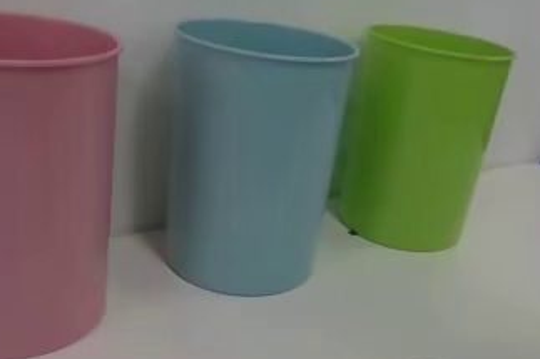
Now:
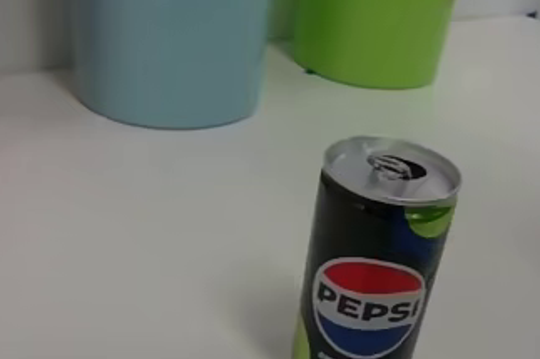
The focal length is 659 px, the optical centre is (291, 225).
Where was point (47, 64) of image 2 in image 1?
[142, 225]
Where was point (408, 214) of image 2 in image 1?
out of view
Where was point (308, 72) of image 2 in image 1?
[351, 233]
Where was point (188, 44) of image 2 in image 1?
[264, 232]
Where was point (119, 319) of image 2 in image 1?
out of view
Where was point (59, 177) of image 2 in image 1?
[162, 344]
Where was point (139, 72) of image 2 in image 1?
[223, 252]
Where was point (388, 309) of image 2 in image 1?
out of view
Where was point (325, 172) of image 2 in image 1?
out of view
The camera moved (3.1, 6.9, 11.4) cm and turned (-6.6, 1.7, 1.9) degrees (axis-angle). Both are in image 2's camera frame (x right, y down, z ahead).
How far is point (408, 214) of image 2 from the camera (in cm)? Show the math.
Match in image 1: out of view, so can't triangulate
Estimated depth ≈ 22.8 cm
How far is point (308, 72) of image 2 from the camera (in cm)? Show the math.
Match in image 1: (351, 233)
Lens distortion: small
Corrected for the turn = (351, 233) rotated by (6.6, -1.7, -1.9) degrees = (331, 155)
Shift in y = 155 - 72 = 83 px
Pixels from centre = 155 - 225 = -70 px
Depth = (focal length · move down - pixels from centre · move ahead) / shift = (659 · 6.9 - (-70) · 11.4) / 83 = (4547.1 - (-798)) / 83 = 5345.1 / 83 = 64.4 cm
